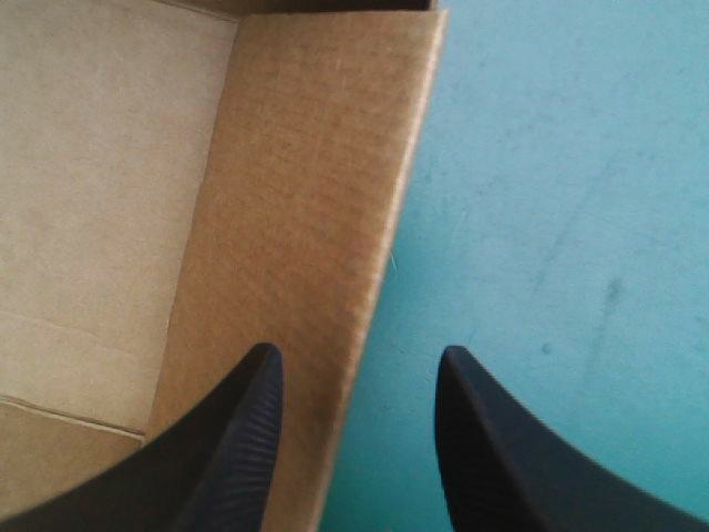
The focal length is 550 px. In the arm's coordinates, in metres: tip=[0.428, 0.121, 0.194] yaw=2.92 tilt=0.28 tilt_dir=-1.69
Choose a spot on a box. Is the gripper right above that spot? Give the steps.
Box: pixel (205, 155)
Going straight down, the gripper lands at: (359, 381)
Error right in the picture ~ -0.066 m
Error up in the picture ~ 0.057 m
Picture right, in the arm's axes = (cos(yaw), sin(yaw)) = (cos(2.92), sin(2.92)) = (-0.976, 0.220)
Picture up, in the arm's axes = (-sin(yaw), cos(yaw)) = (-0.220, -0.976)
Move = error right * picture right + error up * picture up = -0.066 * (-0.976, 0.220) + 0.057 * (-0.220, -0.976) = (0.052, -0.070) m
Goal = tip + move = (0.428, 0.121) + (0.052, -0.070) = (0.480, 0.051) m
Distance to move = sqrt(0.052**2 + (-0.070)**2) = 0.087 m
Lined up (within 0.02 m)? 0.087 >= 0.02, so no
